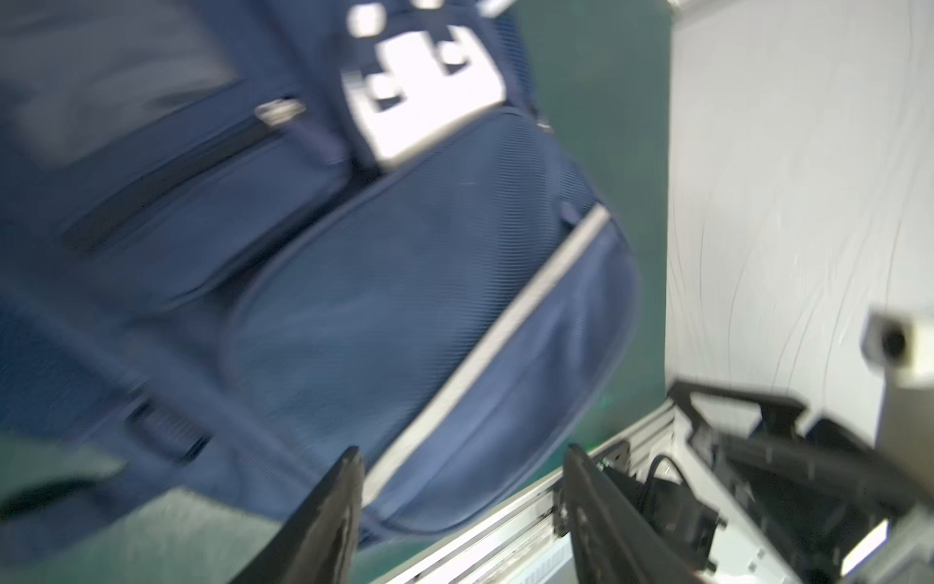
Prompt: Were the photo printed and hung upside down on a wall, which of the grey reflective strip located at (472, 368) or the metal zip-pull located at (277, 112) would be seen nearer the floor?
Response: the metal zip-pull

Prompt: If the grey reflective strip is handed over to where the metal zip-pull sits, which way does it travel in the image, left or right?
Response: left

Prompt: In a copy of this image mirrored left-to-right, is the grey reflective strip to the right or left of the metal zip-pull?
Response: left

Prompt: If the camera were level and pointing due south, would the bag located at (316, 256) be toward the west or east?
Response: east

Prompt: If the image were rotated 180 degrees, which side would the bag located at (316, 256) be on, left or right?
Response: right

